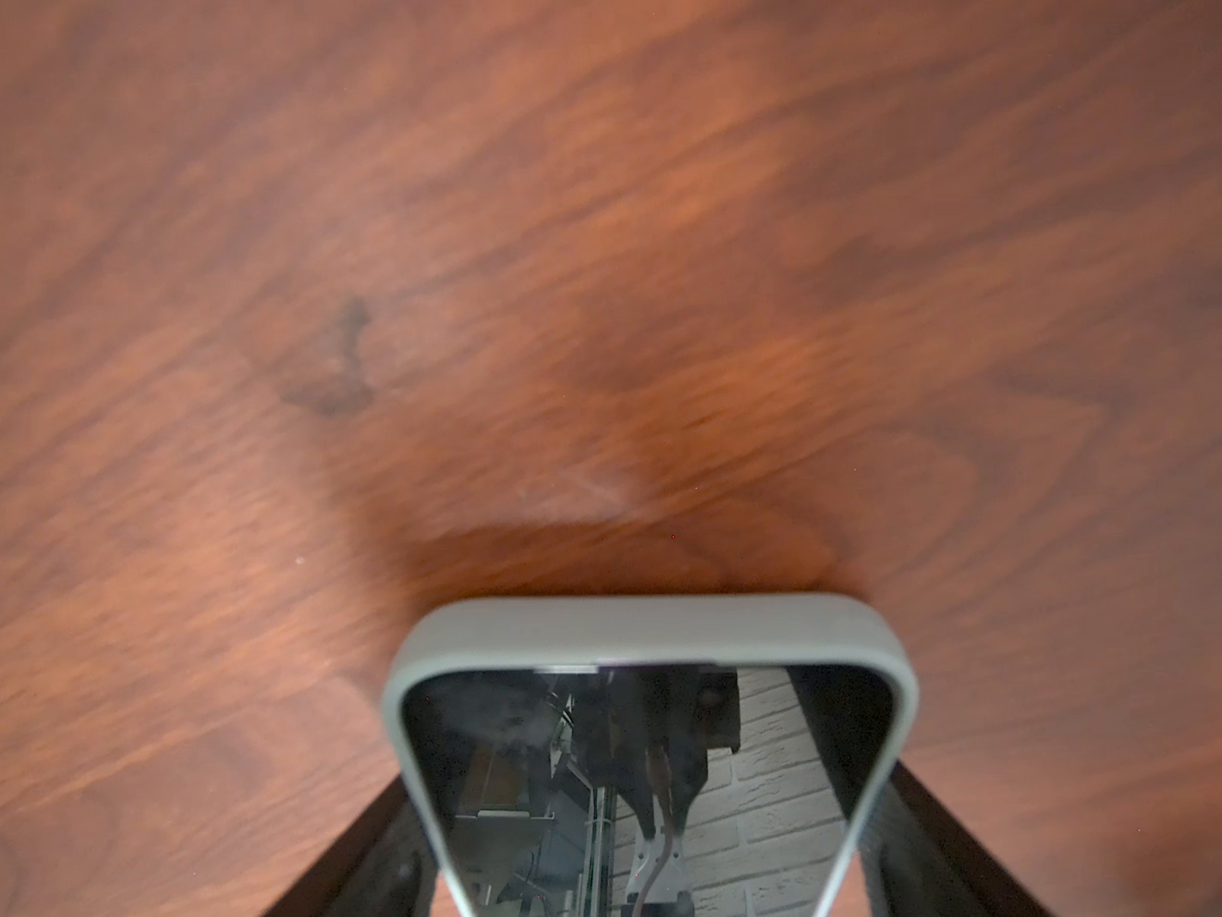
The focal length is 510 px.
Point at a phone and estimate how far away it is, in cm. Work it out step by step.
Location: (648, 753)
Endpoints: (398, 755), (897, 755)
Span in pixels = 897 − 398 = 499 px
Real span ≈ 7.4 cm
Depth = focal length × real span / span in pixels = 510 × 7.4 / 499 = 7.6 cm
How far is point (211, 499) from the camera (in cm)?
6.3
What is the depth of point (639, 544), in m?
0.068
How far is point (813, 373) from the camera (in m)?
0.056
